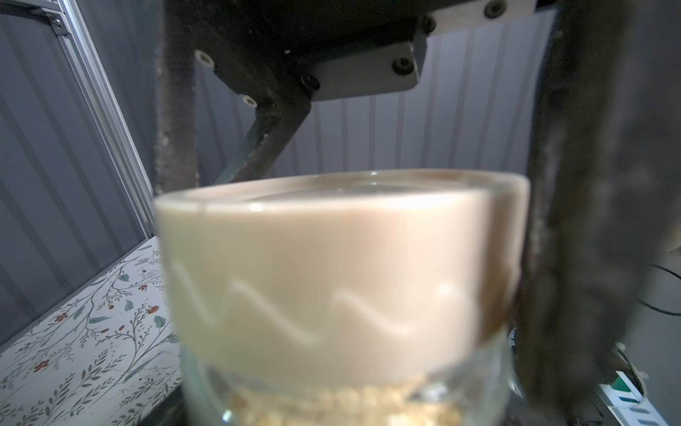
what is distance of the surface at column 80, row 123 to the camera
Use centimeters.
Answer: 48 centimeters.
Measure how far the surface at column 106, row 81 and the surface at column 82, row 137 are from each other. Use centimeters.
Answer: 12 centimeters.
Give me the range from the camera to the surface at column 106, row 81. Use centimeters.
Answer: 49 centimeters.
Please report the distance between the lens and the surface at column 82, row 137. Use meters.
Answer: 0.48 meters.
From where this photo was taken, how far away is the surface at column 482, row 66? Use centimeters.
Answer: 44 centimeters.
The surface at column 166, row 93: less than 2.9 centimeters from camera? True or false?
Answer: False.
